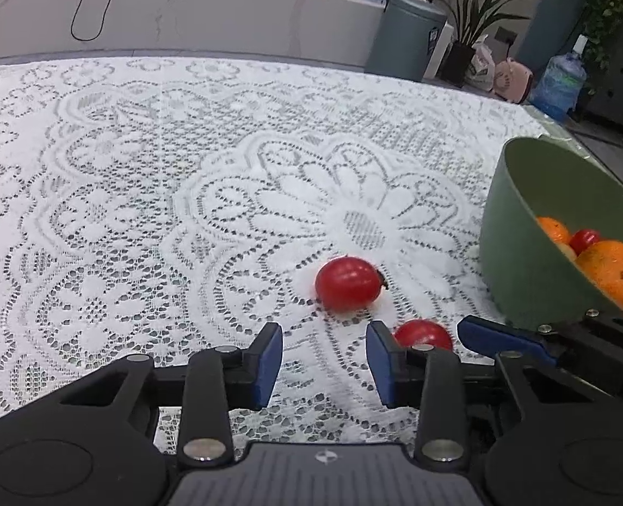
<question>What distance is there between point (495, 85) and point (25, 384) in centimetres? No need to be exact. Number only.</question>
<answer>244</answer>
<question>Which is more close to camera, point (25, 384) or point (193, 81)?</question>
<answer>point (25, 384)</answer>
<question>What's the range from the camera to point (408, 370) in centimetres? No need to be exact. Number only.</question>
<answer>11</answer>
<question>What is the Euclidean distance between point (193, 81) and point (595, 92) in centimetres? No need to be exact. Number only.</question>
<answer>290</answer>
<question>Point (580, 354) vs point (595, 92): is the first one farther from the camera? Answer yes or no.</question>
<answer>No</answer>
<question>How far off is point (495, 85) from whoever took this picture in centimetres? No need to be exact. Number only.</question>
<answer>202</answer>
